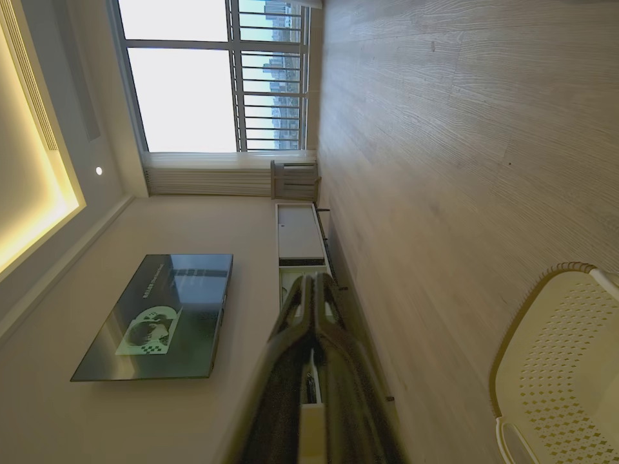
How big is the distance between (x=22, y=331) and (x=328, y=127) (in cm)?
291.0

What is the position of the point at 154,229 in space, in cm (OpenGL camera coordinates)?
(-167.9, 2.8, -345.8)

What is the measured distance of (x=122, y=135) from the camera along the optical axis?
4049 mm

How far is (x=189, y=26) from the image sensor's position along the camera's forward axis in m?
3.788

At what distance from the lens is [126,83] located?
3910mm

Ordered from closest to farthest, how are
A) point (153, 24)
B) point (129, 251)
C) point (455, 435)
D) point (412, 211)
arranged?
1. point (455, 435)
2. point (412, 211)
3. point (129, 251)
4. point (153, 24)

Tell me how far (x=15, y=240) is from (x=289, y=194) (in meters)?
2.661

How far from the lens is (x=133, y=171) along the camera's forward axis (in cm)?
425.0

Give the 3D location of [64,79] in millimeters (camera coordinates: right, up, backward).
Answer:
(-2646, 1647, -3359)

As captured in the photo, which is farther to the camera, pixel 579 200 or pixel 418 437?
pixel 418 437

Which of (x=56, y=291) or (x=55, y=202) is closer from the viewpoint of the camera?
(x=56, y=291)

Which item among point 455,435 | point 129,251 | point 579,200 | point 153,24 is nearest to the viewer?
point 579,200

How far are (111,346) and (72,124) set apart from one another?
2811 mm

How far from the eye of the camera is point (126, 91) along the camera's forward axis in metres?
3.885

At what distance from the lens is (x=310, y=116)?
12.461ft

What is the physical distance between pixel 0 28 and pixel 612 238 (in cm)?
422.1

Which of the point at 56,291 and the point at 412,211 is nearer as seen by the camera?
the point at 412,211

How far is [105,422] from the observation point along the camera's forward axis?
5.371 ft

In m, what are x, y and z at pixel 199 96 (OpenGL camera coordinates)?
(-1.437, 1.776, -4.161)

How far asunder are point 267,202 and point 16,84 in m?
2.634

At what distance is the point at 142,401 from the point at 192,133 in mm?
3566

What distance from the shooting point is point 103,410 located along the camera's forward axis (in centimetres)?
169.3

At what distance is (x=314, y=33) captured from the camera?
335.1 cm
